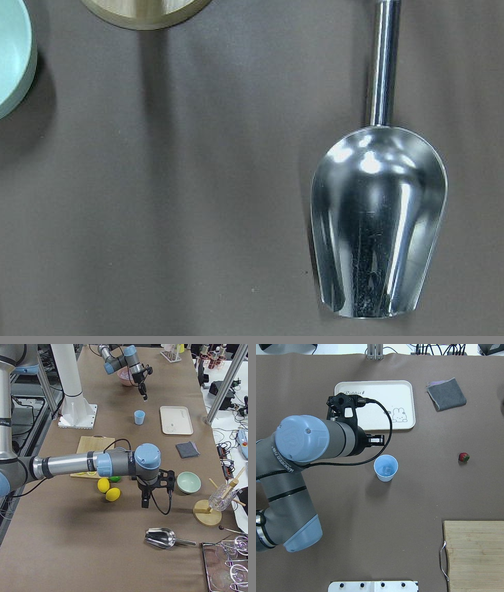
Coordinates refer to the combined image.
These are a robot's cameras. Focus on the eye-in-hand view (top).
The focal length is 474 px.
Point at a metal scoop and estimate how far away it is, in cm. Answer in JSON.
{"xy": [378, 232], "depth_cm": 35.2}
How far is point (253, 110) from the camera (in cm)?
39.7
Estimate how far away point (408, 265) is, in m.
0.350
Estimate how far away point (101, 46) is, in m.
0.414
